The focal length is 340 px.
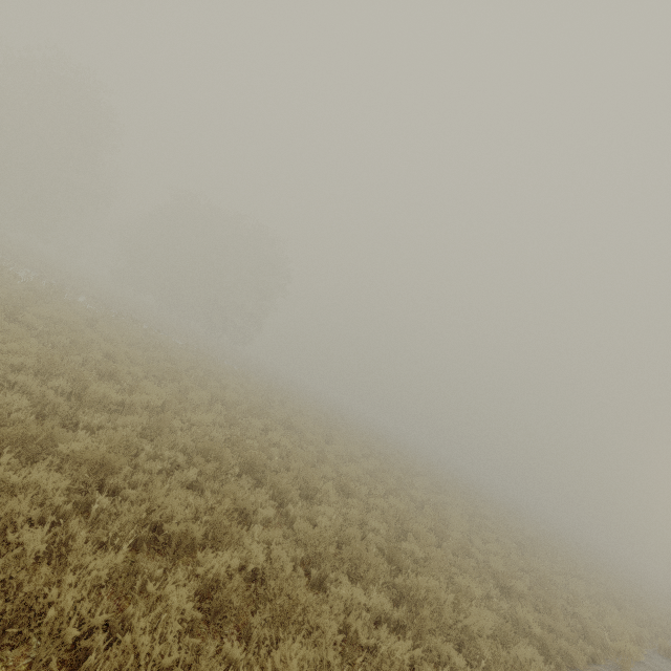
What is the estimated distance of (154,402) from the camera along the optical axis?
27.8ft

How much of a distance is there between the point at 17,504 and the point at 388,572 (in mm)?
5831

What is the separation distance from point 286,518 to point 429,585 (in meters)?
3.05

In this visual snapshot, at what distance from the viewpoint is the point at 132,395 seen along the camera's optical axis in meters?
7.82

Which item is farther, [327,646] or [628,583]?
[628,583]

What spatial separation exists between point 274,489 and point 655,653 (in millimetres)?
13060

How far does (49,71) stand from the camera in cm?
2994

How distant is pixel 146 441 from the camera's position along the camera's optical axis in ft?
21.6

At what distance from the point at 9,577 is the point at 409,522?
8.99 m

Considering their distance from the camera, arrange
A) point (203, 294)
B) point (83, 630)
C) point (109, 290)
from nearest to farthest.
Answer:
1. point (83, 630)
2. point (109, 290)
3. point (203, 294)

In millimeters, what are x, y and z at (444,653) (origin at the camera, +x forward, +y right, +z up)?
(4879, 1578, -4627)

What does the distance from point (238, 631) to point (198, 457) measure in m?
3.33

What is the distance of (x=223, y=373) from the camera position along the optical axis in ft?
66.2

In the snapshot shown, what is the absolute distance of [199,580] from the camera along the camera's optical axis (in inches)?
156

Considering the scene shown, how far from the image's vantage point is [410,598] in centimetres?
589

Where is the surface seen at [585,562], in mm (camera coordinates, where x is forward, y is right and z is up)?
(23000, 17142, -15561)

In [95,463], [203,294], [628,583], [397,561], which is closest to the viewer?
[95,463]

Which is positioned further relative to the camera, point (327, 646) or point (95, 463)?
point (95, 463)

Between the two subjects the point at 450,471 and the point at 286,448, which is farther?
the point at 450,471

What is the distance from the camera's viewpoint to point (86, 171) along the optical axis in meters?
34.6
